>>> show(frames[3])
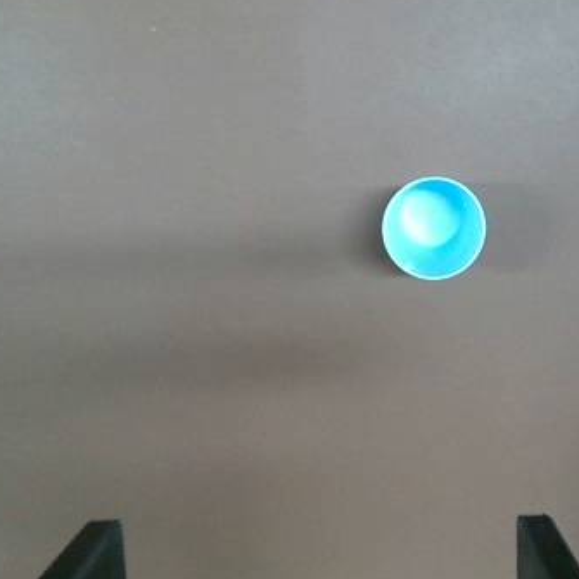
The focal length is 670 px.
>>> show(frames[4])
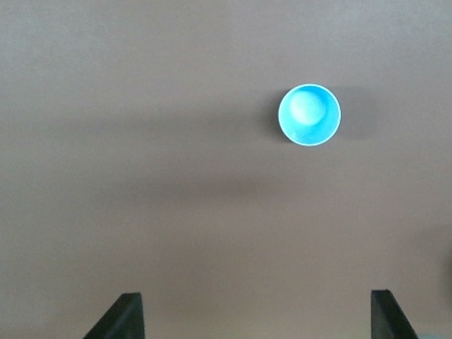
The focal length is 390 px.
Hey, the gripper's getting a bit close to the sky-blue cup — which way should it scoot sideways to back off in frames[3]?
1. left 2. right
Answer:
1.
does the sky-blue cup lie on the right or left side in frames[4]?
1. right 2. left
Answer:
1.
